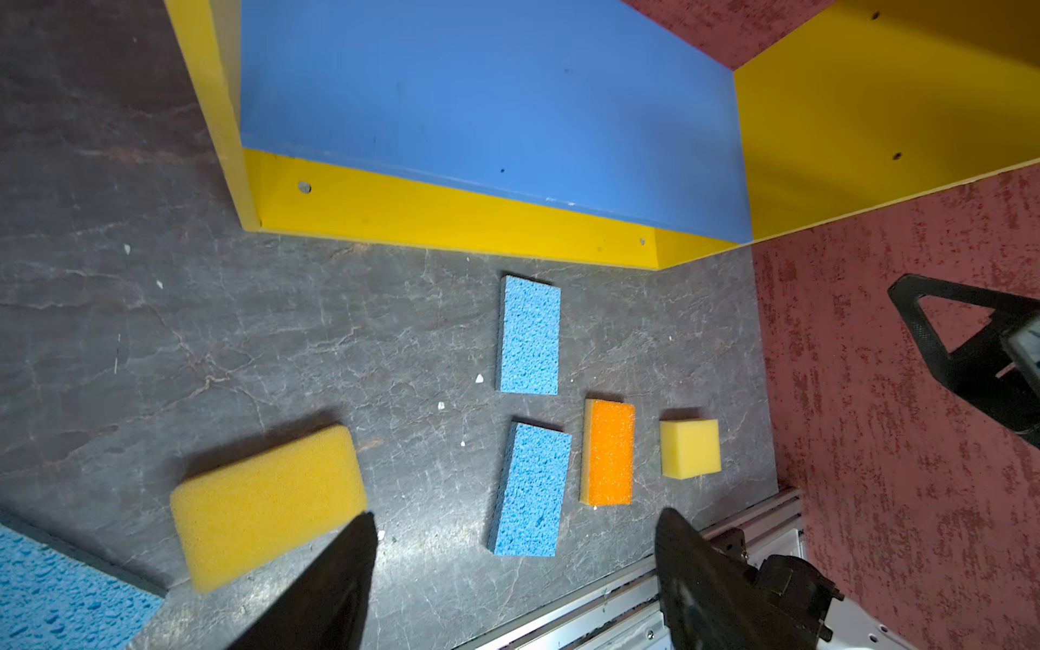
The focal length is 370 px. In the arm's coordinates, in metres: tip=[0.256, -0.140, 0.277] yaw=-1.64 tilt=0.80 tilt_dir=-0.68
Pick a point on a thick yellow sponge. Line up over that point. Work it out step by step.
Thick yellow sponge: at (254, 508)
Where the gripper would land: (356, 430)
Gap right in the picture ≈ -0.068 m
Gap up in the picture ≈ -0.044 m
Picture right, in the arm's axes = (cos(yaw), sin(yaw)) = (cos(-1.64), sin(-1.64)) = (-0.069, -0.998)
Picture up, in the arm's axes = (-sin(yaw), cos(yaw)) = (0.998, -0.069)
Move = gap right × picture right + gap up × picture up = -0.068 × (-0.069, -0.998) + (-0.044) × (0.998, -0.069) = (-0.039, 0.071) m
New position = tip + move = (0.256, -0.140) + (-0.039, 0.071) = (0.217, -0.069) m
Length of the move = √((-0.039)² + 0.071²) = 0.081 m
Lined up before the move (within 0.02 m)? 0.081 ≥ 0.02, so no
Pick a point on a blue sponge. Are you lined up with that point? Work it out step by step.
Blue sponge: at (525, 524)
Where the gripper would land: (356, 430)
Gap right in the picture ≈ 0.166 m
Gap up in the picture ≈ -0.098 m
Picture right, in the arm's axes = (cos(yaw), sin(yaw)) = (cos(-1.64), sin(-1.64)) = (-0.069, -0.998)
Picture up, in the arm's axes = (-sin(yaw), cos(yaw)) = (0.998, -0.069)
Move = gap right × picture right + gap up × picture up = 0.166 × (-0.069, -0.998) + (-0.098) × (0.998, -0.069) = (-0.109, -0.159) m
New position = tip + move = (0.256, -0.140) + (-0.109, -0.159) = (0.147, -0.299) m
Length of the move = √((-0.109)² + (-0.159)²) = 0.193 m
Lined up (within 0.02 m)? 0.193 ≥ 0.02, so no
